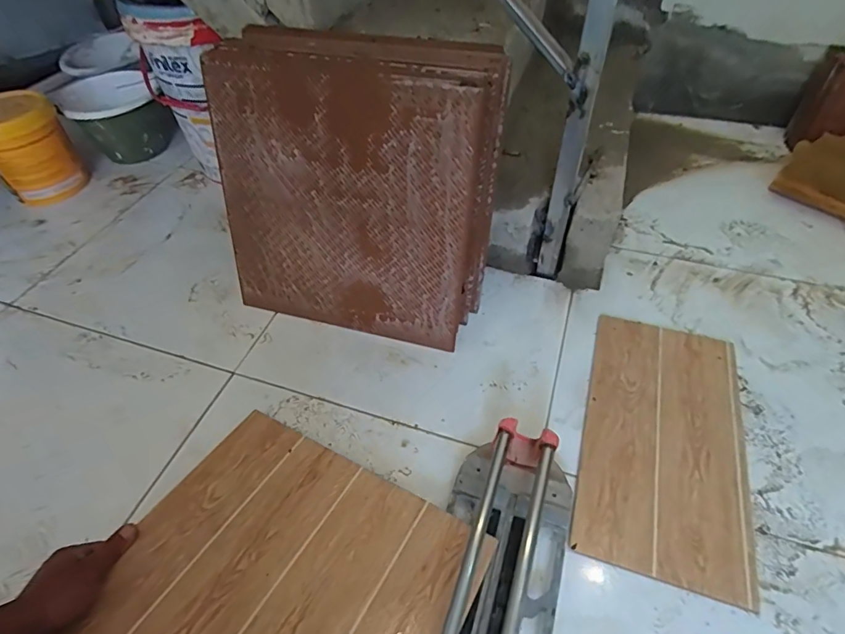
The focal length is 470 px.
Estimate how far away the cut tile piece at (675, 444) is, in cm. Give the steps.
Edges: (664, 327), (664, 582)
Real size: about 36.4 cm
Size in pixels = 582 - 327 = 255 px
Depth = focal length * real size / size in pixels = 470 * 36.4 / 255 = 67.1 cm
